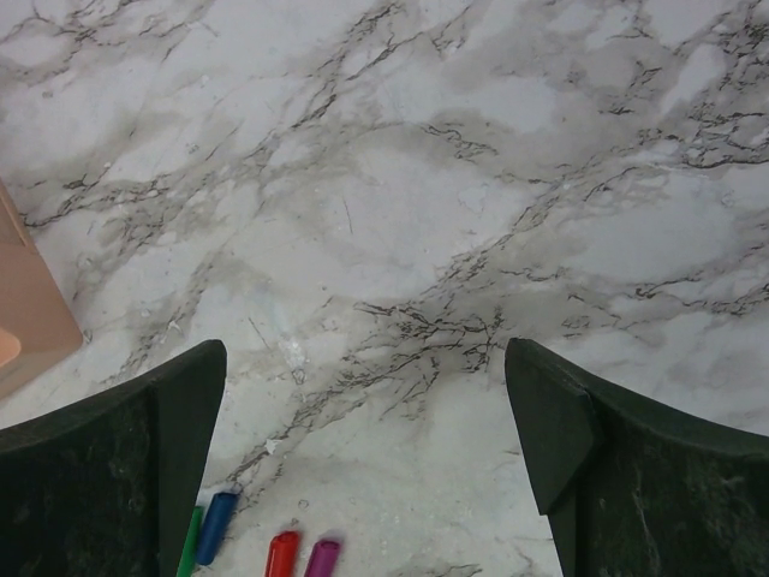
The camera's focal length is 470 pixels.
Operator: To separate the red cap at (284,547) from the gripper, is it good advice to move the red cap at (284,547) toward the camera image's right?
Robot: No
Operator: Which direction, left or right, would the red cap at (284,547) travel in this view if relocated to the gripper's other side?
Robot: Right
